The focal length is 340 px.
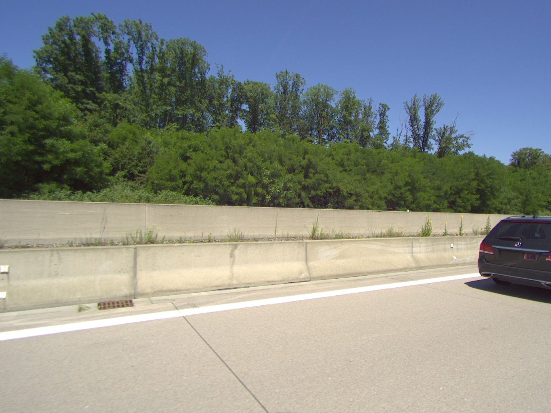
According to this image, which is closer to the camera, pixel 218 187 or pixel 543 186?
pixel 218 187

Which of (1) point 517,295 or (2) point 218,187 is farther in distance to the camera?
(2) point 218,187

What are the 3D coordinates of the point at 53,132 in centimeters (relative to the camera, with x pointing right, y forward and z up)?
(-1783, 2797, 571)

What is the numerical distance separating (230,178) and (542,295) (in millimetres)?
27289

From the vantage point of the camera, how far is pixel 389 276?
7605 mm

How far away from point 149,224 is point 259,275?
3087 millimetres

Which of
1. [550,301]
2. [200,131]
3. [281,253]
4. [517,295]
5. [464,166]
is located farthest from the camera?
[464,166]

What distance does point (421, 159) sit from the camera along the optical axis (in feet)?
143

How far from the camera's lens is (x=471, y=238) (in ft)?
14.4

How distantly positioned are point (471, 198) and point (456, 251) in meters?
51.4

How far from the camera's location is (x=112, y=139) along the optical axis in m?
37.4

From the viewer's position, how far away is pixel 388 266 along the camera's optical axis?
8567 millimetres

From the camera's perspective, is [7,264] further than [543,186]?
No

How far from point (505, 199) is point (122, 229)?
67285mm

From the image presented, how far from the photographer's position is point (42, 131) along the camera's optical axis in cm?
2654

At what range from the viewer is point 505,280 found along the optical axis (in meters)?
4.60

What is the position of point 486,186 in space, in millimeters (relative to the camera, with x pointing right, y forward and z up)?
(31166, 49017, 2788)

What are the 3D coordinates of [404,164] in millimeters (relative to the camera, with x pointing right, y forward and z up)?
(16422, 42791, 5115)

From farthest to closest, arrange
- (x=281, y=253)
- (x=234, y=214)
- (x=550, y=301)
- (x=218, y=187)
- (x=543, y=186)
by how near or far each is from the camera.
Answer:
(x=543, y=186)
(x=218, y=187)
(x=234, y=214)
(x=281, y=253)
(x=550, y=301)

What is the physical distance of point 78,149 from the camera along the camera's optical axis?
2748 cm

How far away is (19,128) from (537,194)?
75.6m

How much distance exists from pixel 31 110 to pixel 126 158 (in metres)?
11.2

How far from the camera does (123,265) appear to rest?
5.79 metres
